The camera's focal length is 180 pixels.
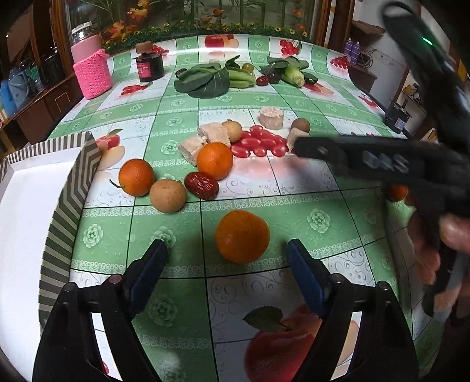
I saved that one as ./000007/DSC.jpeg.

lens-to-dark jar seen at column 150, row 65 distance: 273 mm
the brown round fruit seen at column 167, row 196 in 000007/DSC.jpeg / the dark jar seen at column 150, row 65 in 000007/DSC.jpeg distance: 318 mm
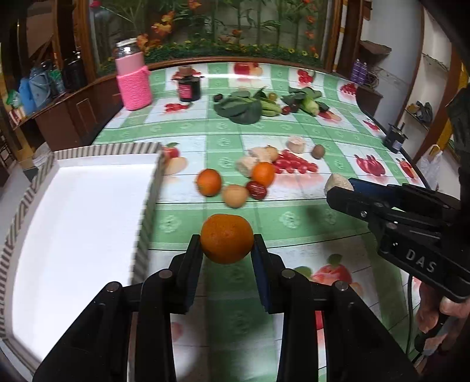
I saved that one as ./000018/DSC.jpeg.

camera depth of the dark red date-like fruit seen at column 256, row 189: 204 mm
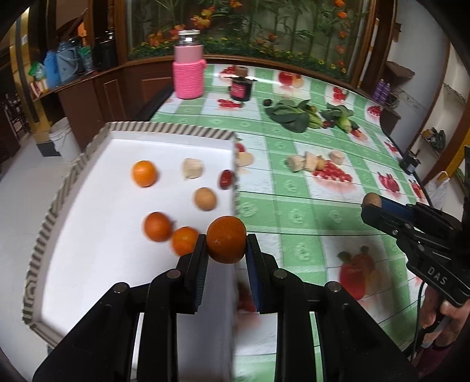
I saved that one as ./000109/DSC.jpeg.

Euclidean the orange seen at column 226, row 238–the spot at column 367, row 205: 127 mm
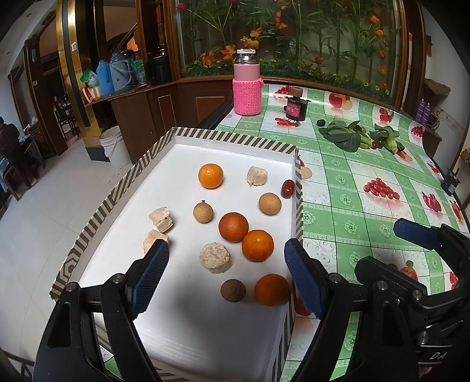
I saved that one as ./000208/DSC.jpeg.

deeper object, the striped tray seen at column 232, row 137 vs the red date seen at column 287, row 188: The striped tray
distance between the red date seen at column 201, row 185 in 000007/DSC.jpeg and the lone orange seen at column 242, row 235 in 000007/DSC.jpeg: 53 mm
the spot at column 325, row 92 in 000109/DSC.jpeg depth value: 492 mm
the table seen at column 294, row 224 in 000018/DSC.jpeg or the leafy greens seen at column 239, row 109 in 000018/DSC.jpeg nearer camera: The table
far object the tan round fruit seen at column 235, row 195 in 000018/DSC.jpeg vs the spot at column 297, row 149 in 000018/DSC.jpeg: The spot at column 297, row 149 in 000018/DSC.jpeg
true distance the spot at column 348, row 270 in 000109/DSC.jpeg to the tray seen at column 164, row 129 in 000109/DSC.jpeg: 334 mm
